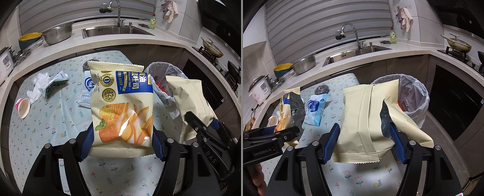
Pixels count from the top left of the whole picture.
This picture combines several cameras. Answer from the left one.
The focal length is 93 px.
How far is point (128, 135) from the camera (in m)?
0.09
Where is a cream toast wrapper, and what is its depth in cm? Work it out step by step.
Pixel: (122, 98)
Endpoints: (91, 109), (153, 111)
Apparent span = √((153 − 91)² + (111 − 109)²) = 62 px
True span ≈ 6.7 cm
Distance = focal length × true span ÷ apparent span = 93 × 6.7 ÷ 62 = 10.1 cm
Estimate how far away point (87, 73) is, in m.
0.29
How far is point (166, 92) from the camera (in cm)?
55.7
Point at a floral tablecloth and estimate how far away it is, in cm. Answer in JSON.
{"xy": [53, 120], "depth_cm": 22.5}
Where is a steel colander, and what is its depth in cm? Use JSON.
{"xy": [58, 34], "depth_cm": 41.4}
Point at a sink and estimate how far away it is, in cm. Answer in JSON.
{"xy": [117, 32], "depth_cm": 80.4}
